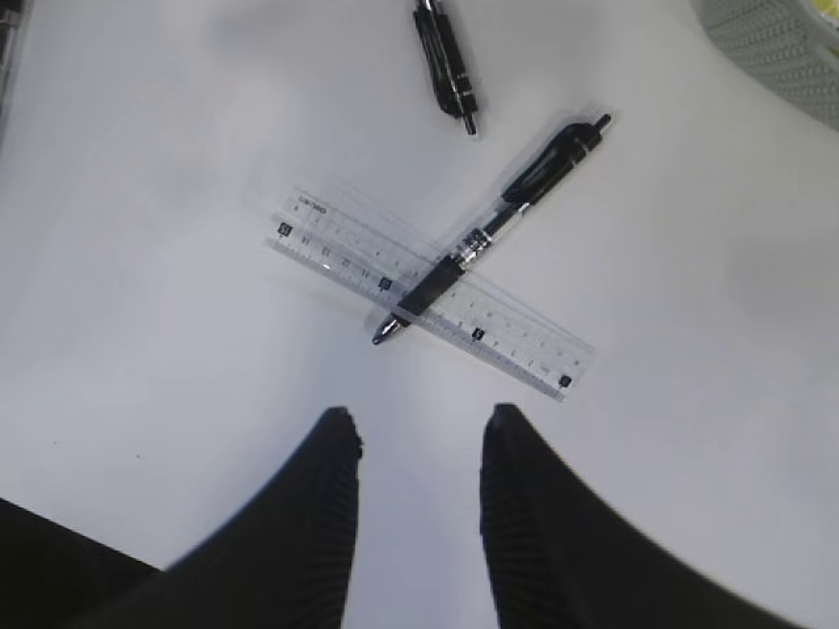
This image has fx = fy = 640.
To point straight at the black pen at x=569, y=147, the robot's hand shifts in its camera picture up.
In the eye-in-hand camera, the up/down gap between the gripper's aim and the pen holder at x=779, y=39 is 2.3 inches up.
Along where the gripper points, the separation between its tips and the pen holder at x=779, y=39 is 5.4 inches.
Relative to the gripper, the pen holder at x=779, y=39 is on the right.
The lateral offset of the black pen at x=569, y=147 from the gripper fingertips is 2.8 inches right.
The camera sees the ruler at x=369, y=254 at a depth of 11.7 inches.
Centering the tool tip on the ruler calls for a sideways translation of 0.7 inches left.
